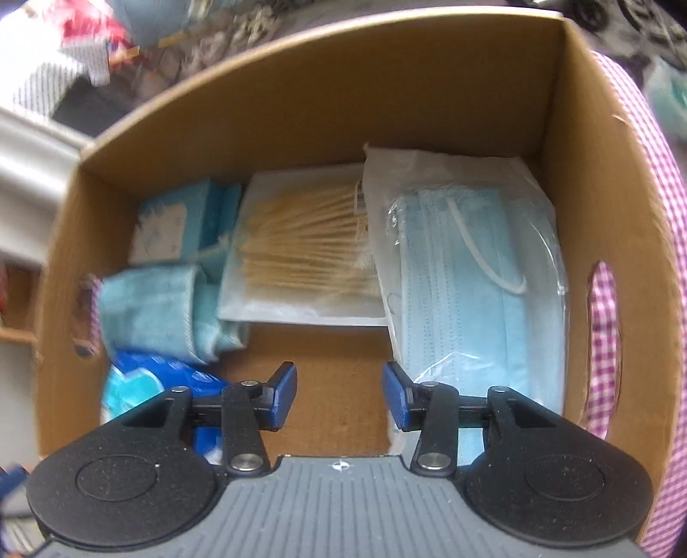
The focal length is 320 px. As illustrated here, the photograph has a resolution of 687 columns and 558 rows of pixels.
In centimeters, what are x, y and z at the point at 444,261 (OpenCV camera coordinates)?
(5.2, -1.6, 15.7)

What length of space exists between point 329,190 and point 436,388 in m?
0.148

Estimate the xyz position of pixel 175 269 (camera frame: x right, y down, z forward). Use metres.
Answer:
(-0.125, -0.017, 0.220)

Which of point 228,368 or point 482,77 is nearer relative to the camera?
point 482,77

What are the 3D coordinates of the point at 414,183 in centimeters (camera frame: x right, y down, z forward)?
(4.0, -6.0, 16.6)

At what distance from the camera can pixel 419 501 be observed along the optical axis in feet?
0.163

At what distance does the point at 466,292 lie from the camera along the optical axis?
0.502 ft

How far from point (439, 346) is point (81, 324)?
28.7 cm

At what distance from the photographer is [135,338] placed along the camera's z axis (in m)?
0.227

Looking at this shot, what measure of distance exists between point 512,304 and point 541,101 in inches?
4.33

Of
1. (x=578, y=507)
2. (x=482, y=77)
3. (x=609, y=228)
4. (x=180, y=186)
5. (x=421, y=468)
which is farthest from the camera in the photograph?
(x=180, y=186)

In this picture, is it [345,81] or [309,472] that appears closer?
[309,472]

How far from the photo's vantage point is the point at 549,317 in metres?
0.136

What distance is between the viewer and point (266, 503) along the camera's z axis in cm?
4.9

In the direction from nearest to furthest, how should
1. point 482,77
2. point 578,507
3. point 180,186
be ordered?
point 578,507
point 482,77
point 180,186

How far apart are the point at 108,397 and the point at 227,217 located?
189 mm

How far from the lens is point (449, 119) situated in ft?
0.505

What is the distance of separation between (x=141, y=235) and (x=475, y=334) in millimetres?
292

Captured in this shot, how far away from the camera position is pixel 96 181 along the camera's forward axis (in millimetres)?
221

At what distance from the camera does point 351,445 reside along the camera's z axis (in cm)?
17.0

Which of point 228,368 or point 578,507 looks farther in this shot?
point 228,368

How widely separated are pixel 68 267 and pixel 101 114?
48.24 inches

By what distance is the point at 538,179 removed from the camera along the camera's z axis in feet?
0.530
